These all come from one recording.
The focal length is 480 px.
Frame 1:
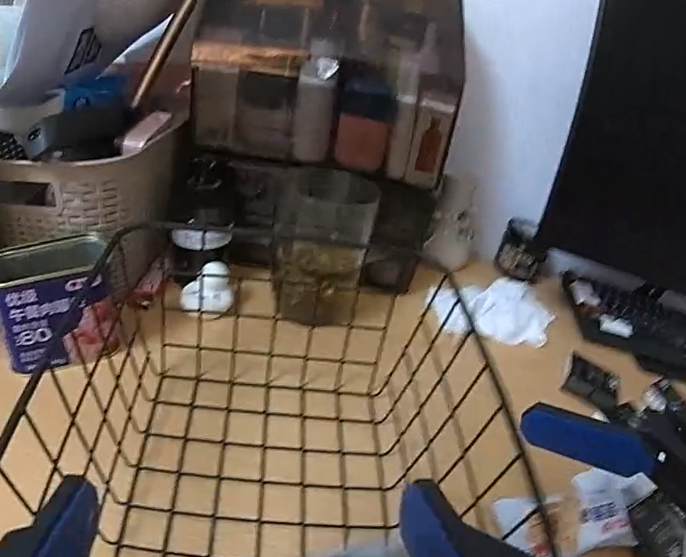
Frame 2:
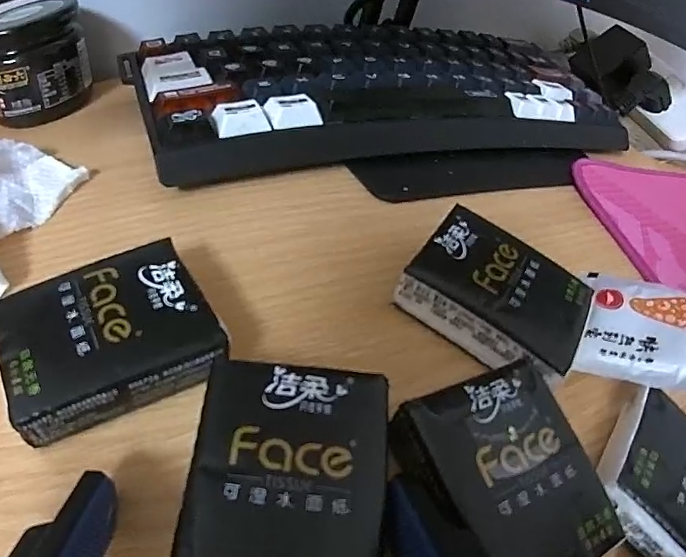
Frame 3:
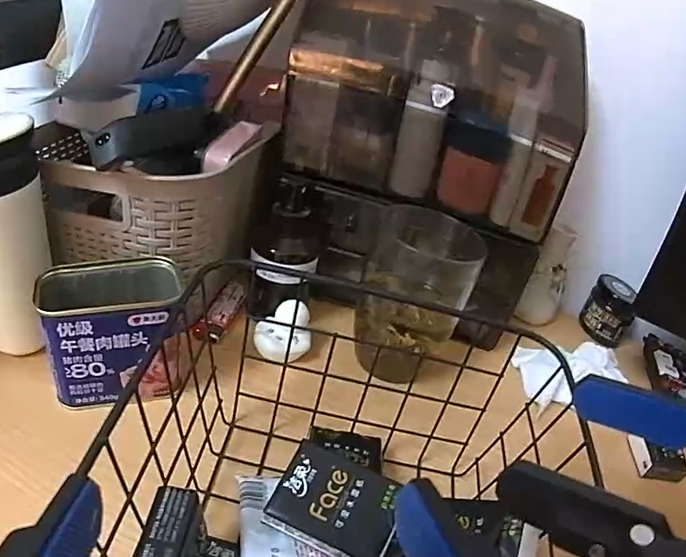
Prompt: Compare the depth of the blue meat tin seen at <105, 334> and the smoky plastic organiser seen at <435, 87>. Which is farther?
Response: smoky plastic organiser

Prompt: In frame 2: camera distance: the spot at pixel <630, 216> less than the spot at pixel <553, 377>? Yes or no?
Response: No.

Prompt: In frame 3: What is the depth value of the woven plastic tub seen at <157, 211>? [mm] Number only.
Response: 292

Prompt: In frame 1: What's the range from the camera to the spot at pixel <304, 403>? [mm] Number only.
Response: 343

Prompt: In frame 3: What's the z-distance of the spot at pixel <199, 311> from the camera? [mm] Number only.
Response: 372

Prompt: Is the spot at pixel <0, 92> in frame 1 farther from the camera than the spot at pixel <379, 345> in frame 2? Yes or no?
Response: Yes.

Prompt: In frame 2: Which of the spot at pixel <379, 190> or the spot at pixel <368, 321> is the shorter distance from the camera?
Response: spot at pixel <368, 321>

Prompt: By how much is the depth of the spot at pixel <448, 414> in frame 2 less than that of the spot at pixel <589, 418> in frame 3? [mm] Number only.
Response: 53

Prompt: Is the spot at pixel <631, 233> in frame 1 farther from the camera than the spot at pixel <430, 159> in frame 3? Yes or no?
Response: Yes.

